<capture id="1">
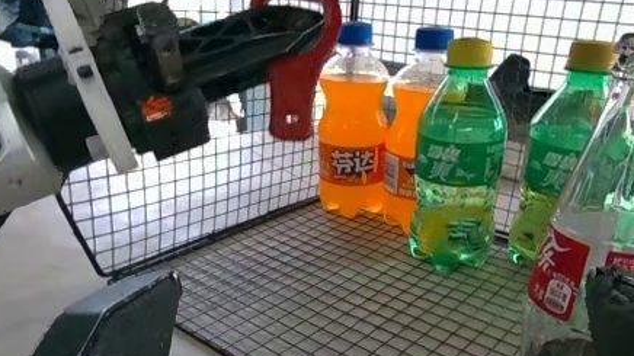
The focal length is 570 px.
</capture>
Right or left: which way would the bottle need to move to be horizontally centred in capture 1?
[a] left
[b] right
[a] left
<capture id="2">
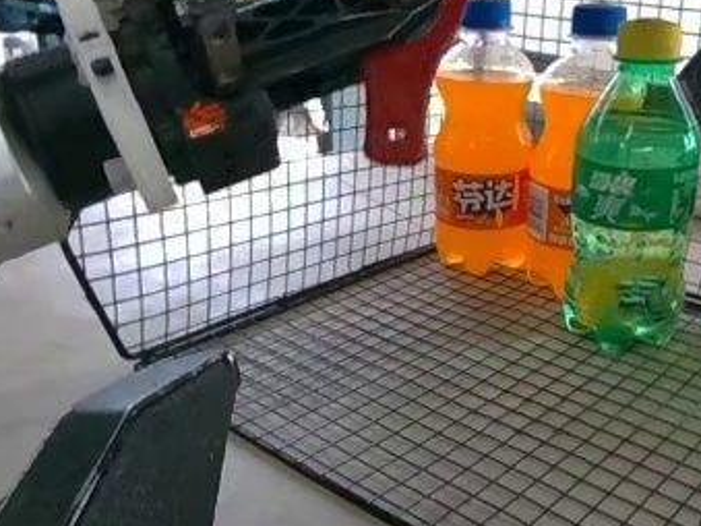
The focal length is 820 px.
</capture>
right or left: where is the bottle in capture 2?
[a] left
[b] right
[b] right
